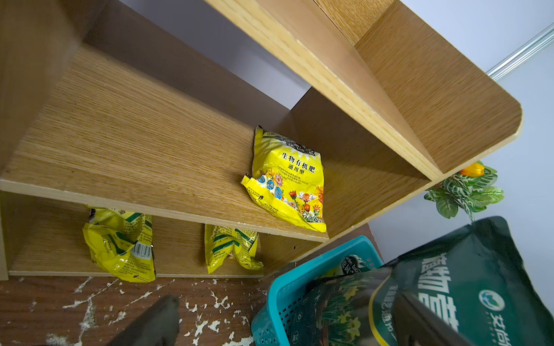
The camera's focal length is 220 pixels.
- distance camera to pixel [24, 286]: 22.4 cm
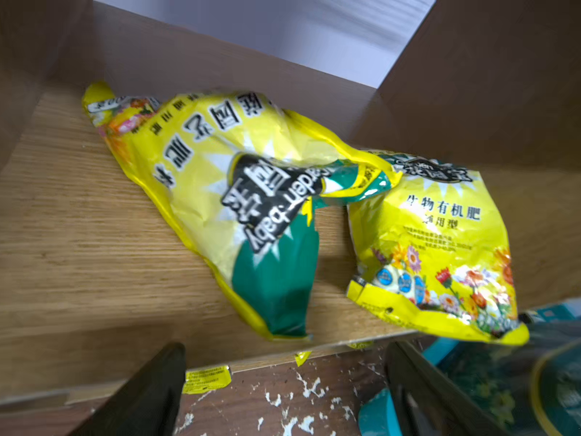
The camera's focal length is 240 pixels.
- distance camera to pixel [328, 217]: 16.8 cm
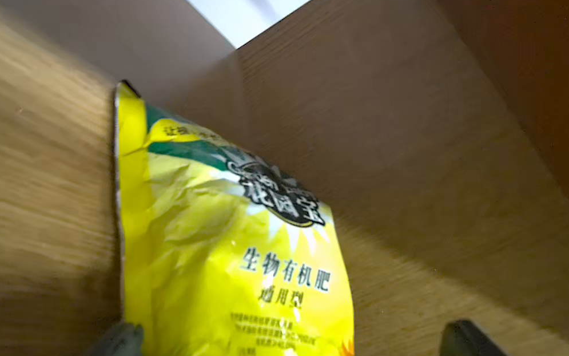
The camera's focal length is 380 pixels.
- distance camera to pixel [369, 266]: 19.3 cm
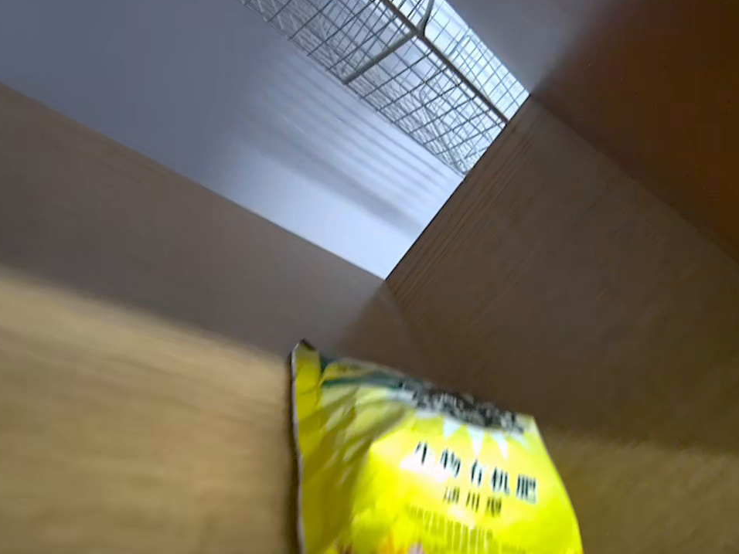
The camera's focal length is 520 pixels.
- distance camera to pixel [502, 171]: 28.1 cm
